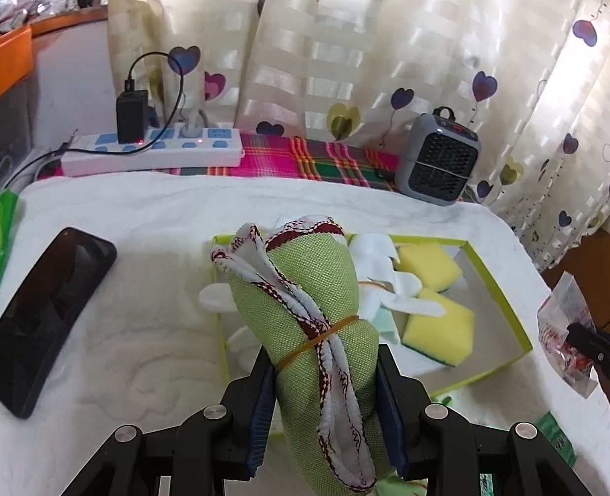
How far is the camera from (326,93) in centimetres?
43.9

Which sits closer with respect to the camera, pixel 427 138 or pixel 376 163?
pixel 427 138

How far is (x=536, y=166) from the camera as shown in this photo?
57.2cm

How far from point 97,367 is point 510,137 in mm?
693

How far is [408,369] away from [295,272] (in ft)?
0.550

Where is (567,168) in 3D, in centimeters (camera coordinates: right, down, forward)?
(75.9, -25.8, 62.8)

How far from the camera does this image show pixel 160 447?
2.45 inches

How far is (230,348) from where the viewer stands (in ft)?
0.564

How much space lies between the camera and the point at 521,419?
20.2 cm

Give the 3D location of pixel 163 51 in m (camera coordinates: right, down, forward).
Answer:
(-0.185, -0.256, 0.304)

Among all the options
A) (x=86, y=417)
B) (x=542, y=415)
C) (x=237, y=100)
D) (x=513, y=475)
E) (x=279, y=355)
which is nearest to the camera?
(x=513, y=475)

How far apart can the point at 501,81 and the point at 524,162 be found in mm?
237

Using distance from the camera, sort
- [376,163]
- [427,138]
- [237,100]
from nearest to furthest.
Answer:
[427,138] < [237,100] < [376,163]

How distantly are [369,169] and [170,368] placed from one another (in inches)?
16.35

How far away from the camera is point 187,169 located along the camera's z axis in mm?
365

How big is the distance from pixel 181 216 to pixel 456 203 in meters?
0.432

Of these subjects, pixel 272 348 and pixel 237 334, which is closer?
pixel 272 348

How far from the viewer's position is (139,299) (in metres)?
0.208

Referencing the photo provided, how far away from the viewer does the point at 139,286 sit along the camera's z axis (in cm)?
21.5

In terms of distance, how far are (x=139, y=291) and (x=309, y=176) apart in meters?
0.278

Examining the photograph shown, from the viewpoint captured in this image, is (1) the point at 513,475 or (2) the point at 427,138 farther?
(2) the point at 427,138

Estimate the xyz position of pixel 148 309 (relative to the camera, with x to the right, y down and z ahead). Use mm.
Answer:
(-118, 44, 205)

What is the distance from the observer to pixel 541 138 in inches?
20.42
